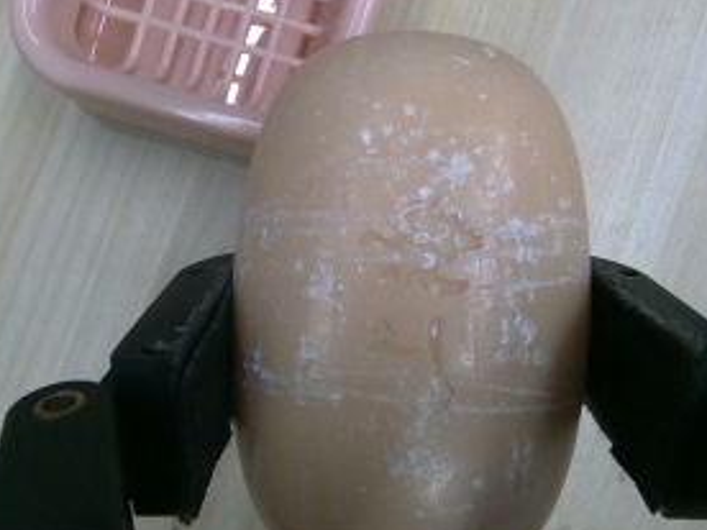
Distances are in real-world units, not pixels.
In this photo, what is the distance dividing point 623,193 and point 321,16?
100 millimetres

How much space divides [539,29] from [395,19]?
42 mm

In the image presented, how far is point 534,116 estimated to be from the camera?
80 mm

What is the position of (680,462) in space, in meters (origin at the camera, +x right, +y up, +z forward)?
(0.041, -0.025, 0.070)

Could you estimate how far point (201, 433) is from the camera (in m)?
0.074

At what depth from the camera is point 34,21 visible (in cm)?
13.2

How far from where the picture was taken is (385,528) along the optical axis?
0.242ft

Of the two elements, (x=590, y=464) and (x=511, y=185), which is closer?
(x=511, y=185)

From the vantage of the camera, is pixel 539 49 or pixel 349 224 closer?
pixel 349 224

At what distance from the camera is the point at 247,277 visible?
80mm

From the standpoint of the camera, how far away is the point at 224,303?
0.082 meters

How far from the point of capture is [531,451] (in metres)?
0.078

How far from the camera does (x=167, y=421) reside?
0.068 meters

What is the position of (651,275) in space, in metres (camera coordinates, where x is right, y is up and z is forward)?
(0.087, -0.003, 0.161)

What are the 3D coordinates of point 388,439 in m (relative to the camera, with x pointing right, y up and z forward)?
(0.005, -0.023, 0.073)

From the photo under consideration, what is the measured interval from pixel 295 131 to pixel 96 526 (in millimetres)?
54

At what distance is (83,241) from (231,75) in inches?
2.55

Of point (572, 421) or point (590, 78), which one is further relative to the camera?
point (590, 78)

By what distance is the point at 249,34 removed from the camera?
6.18 inches

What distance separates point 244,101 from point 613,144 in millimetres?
107

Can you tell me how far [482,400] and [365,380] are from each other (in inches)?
0.63
